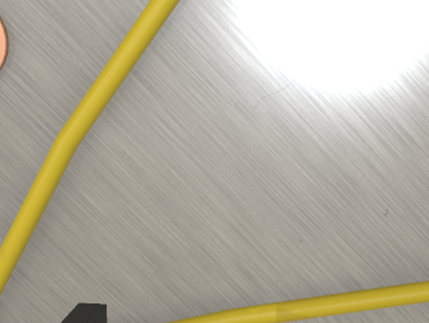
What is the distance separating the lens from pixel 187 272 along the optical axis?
17.8cm

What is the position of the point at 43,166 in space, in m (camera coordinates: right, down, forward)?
(-0.041, 0.001, 0.172)

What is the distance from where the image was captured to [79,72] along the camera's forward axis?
17.2cm

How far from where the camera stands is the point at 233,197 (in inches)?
6.85

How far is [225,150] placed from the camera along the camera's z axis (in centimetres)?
17.2

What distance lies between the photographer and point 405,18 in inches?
6.43

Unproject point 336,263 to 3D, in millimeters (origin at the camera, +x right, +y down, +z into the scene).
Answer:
(31, 26, 175)

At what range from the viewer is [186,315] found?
180 millimetres

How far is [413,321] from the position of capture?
0.577ft

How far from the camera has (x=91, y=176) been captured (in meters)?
0.176

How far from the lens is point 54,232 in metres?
0.179

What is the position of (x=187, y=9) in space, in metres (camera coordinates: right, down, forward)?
(-0.006, -0.035, 0.167)
